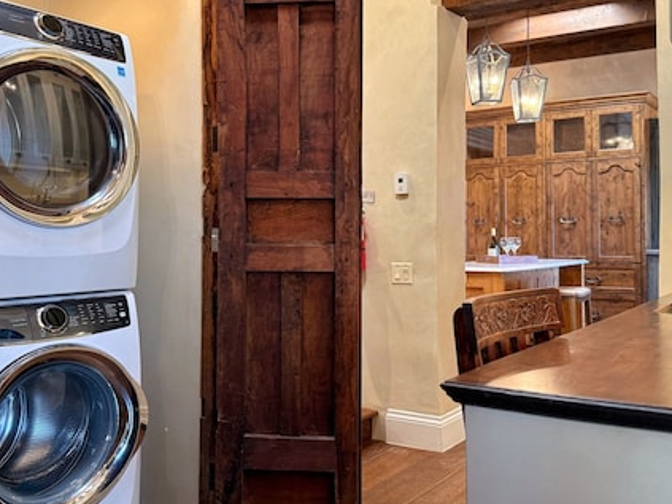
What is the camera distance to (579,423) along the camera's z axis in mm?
956

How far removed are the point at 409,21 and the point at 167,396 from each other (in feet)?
7.39

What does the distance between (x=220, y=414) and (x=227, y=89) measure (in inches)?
45.6

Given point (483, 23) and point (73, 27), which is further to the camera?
point (483, 23)

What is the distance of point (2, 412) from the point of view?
199 centimetres

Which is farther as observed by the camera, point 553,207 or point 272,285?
point 553,207

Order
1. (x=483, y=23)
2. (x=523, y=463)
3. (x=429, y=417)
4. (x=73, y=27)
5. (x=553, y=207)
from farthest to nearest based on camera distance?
(x=553, y=207) → (x=483, y=23) → (x=429, y=417) → (x=73, y=27) → (x=523, y=463)

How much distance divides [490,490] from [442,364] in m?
2.44

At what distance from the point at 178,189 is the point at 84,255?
58 cm

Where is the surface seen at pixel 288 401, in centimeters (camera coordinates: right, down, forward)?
(-17, 54, 242)

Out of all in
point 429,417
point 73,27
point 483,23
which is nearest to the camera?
point 73,27

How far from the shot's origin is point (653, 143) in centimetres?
629

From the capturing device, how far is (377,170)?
11.9 ft

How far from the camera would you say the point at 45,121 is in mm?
2093

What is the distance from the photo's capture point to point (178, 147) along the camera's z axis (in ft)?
8.49

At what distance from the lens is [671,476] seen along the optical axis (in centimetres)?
90

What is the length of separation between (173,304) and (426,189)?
1488 mm

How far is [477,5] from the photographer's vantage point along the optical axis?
3.47 metres

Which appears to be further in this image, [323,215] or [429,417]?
[429,417]

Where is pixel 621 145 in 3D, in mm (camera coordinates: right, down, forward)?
(2721, -1013, 6398)

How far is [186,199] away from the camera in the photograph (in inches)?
101

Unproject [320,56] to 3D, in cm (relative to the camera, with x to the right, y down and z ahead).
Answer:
(-6, -70, 240)

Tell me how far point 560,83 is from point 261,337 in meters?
6.09
